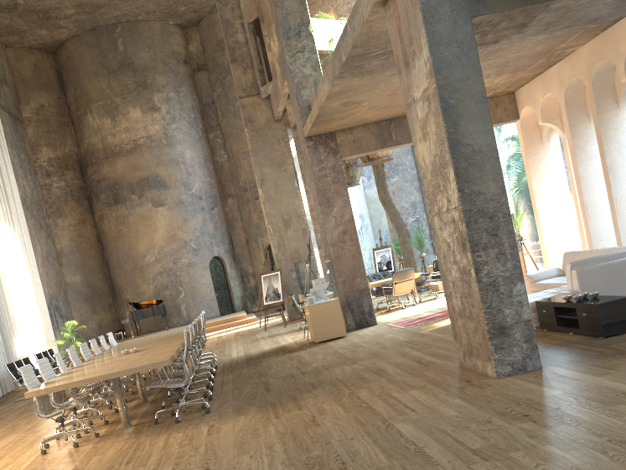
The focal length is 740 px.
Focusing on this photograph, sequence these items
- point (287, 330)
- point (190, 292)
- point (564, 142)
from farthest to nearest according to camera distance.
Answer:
point (190, 292), point (287, 330), point (564, 142)

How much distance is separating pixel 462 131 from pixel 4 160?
18836 mm

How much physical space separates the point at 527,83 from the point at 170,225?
16164 millimetres

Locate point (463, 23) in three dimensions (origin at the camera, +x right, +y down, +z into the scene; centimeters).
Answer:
(135, -188, 697)

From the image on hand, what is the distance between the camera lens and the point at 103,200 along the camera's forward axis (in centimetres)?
2798

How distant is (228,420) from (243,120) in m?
14.8

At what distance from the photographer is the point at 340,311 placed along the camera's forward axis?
44.2ft

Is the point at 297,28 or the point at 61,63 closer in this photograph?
the point at 297,28

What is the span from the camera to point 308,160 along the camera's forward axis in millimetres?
14603

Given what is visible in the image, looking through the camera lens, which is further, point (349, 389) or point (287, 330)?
point (287, 330)

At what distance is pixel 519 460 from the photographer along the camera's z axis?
4299mm

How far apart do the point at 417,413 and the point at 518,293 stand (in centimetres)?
159

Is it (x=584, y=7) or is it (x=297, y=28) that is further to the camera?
(x=297, y=28)

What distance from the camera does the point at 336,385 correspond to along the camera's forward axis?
27.5ft

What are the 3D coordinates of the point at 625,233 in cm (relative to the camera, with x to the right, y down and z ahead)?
(505, 0, 1215)

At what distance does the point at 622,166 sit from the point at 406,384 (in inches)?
264

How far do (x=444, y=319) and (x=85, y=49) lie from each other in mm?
20102

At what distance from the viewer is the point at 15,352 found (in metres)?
18.5

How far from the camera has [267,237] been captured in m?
28.5

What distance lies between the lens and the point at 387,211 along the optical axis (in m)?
22.3

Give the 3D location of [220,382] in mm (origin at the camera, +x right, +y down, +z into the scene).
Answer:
(-1403, 2231, 10993)

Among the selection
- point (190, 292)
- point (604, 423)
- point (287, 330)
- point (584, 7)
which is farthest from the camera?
point (190, 292)

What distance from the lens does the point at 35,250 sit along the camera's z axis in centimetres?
2408
